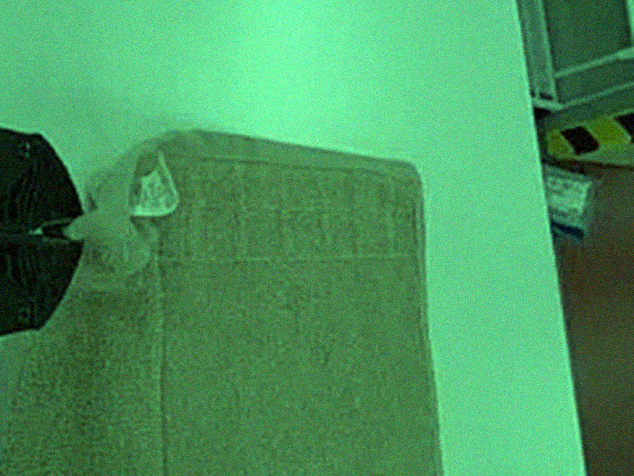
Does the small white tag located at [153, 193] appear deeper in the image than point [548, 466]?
nope
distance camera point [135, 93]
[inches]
11.5
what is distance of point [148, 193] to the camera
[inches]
10.7
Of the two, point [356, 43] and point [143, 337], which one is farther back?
point [356, 43]
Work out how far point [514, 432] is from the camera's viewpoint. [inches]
18.1
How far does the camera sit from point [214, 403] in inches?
11.6
